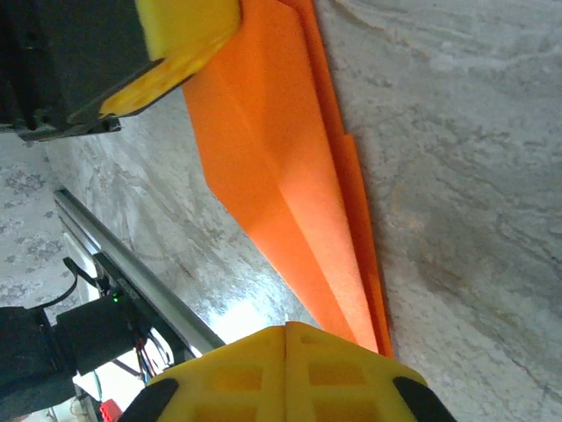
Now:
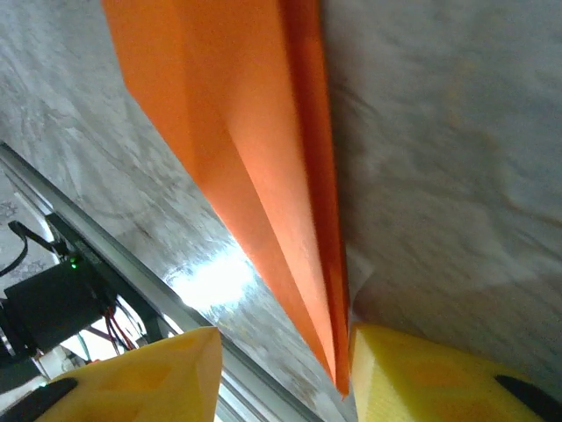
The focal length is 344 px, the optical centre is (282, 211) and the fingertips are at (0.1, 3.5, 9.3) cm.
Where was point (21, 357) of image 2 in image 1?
[65, 376]
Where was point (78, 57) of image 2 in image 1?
[157, 140]
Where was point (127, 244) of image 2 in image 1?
[169, 282]
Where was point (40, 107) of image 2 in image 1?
[113, 168]
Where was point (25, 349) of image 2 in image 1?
[69, 369]
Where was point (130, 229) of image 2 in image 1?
[174, 270]
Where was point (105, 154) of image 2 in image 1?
[164, 208]
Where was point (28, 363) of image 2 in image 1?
[69, 382]
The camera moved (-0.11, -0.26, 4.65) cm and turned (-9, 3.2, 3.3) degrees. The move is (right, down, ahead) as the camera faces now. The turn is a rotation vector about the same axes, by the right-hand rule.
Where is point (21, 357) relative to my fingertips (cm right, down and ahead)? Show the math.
Same point in image 1: (65, 376)
Lens distortion: small
Corrected for the turn = (65, 376) rotated by (9, -3.2, -3.3) degrees = (60, 330)
Disparity in x = 60 − 21 = 39 px
Pixels from centre = 60 − 282 = -222 px
Depth = (focal length × move right − pixels from centre × move ahead) ÷ disparity = (344 × (-0.11) − (-222) × 4.65) ÷ 39 = (-37.84 − (-1032.3)) ÷ 39 = 994.46 ÷ 39 = 25.5 cm
Right of the camera ≈ -19.6 cm
Down from the camera ≈ 10.9 cm
Offset = (right, down, depth) − fingertips = (-19.6, 10.9, 25.5) − (0.1, 3.5, 9.3) = (-19.7, 7.4, 16.2) cm
Would the fingertips close on that exact spot? no
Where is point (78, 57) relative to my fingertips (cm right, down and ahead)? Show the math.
Same point in image 1: (157, 140)
Lens distortion: small
Corrected for the turn = (157, 140) rotated by (9, -3.2, -3.3) degrees = (123, 87)
Disparity in x = 123 − 78 = 45 px
Pixels from centre = 123 − 282 = -159 px
Depth = (focal length × move right − pixels from centre × move ahead) ÷ disparity = (344 × (-0.11) − (-159) × 4.65) ÷ 45 = (-37.84 − (-739.35)) ÷ 45 = 701.51 ÷ 45 = 15.6 cm
Right of the camera ≈ -9.4 cm
Down from the camera ≈ -7.1 cm
Offset = (right, down, depth) − fingertips = (-9.4, -7.1, 15.6) − (0.1, 3.5, 9.3) = (-9.5, -10.6, 6.3) cm
Would the fingertips close on that exact spot? no
